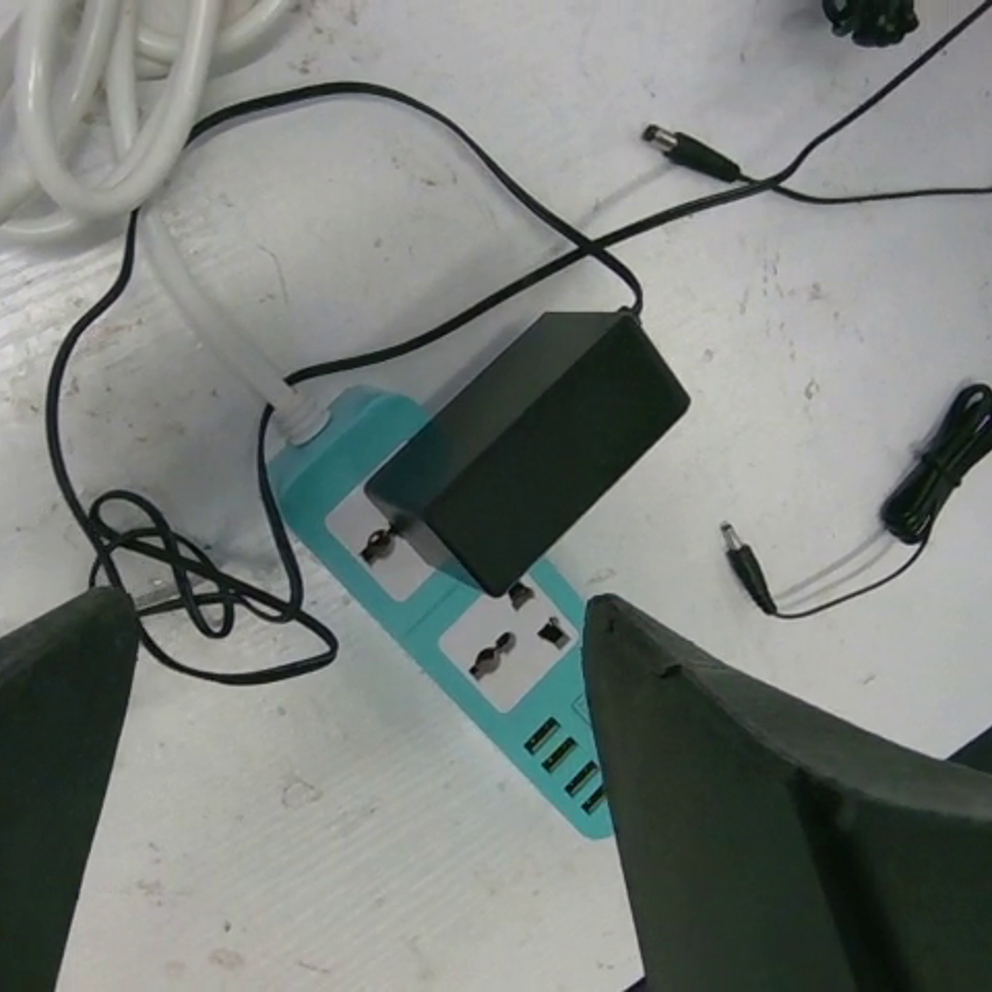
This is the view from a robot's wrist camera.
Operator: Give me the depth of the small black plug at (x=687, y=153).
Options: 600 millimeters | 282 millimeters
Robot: 282 millimeters
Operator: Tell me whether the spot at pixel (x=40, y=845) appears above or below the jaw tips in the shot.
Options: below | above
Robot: below
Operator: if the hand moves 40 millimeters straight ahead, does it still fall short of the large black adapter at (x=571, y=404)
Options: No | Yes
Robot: Yes
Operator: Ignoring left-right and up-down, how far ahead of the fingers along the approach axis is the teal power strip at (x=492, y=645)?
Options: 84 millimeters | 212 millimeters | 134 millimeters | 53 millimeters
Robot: 53 millimeters
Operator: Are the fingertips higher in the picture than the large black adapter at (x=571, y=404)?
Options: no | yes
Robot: no
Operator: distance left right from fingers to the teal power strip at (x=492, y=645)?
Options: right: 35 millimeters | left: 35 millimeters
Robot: right: 35 millimeters
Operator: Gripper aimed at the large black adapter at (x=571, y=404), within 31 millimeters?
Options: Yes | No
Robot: No
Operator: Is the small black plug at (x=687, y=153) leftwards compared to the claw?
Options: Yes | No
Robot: No
